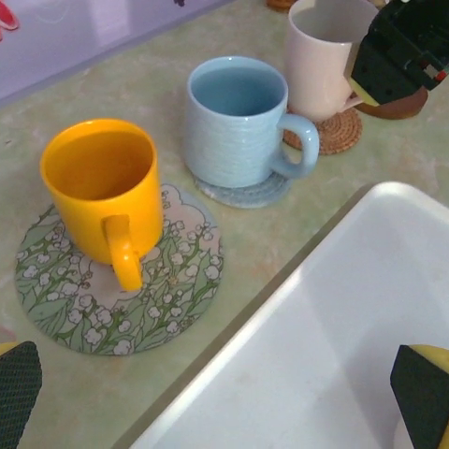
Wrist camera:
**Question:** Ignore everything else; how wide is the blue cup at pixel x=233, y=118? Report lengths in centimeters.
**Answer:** Roughly 10.9 centimeters.

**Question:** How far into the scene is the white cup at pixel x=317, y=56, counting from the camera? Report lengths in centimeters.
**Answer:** Roughly 31.5 centimeters.

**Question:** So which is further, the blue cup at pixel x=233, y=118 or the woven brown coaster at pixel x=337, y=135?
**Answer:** The woven brown coaster.

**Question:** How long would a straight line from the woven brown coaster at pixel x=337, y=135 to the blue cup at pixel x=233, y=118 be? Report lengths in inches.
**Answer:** Roughly 6.7 inches.

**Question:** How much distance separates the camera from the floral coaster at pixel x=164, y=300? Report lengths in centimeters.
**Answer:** Roughly 30.5 centimeters.

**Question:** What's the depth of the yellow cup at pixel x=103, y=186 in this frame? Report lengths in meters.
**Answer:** Roughly 0.331 meters.

